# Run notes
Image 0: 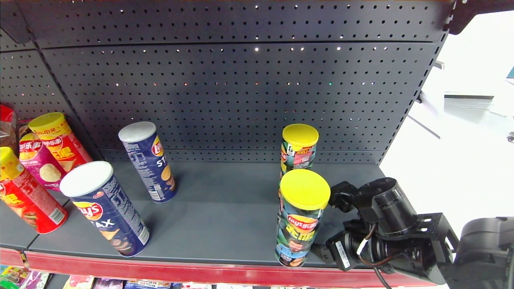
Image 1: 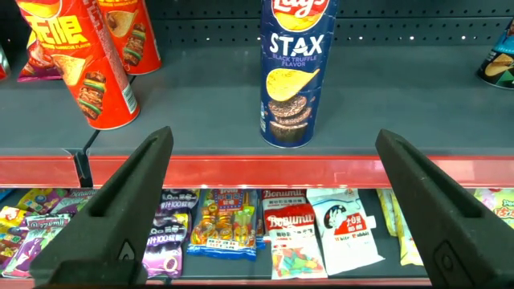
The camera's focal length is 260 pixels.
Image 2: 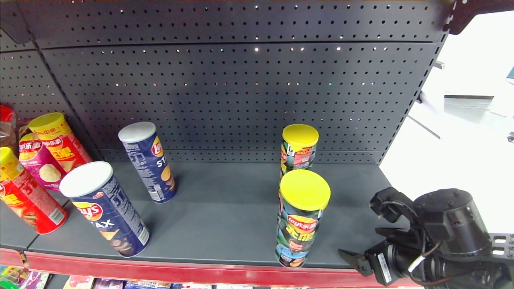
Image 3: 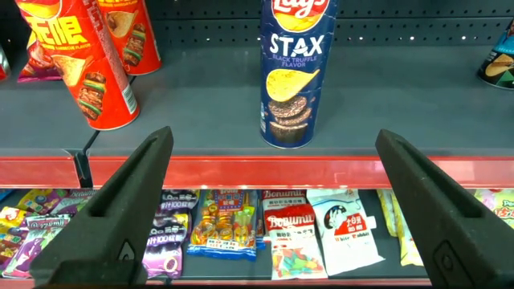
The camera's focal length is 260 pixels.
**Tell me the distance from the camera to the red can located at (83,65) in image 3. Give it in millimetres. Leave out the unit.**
278

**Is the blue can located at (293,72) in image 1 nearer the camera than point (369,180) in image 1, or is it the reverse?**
blue can located at (293,72) in image 1

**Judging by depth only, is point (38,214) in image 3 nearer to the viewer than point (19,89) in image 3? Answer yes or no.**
No.

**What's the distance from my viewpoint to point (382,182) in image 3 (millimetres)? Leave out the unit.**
289

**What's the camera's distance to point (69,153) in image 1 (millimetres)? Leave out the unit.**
308

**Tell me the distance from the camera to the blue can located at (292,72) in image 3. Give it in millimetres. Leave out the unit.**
234

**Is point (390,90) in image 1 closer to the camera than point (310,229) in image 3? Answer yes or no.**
Yes.

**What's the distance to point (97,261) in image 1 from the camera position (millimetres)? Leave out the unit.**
62

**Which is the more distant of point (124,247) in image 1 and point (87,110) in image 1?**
point (87,110) in image 1

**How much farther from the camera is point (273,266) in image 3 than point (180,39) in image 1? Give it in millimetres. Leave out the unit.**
100

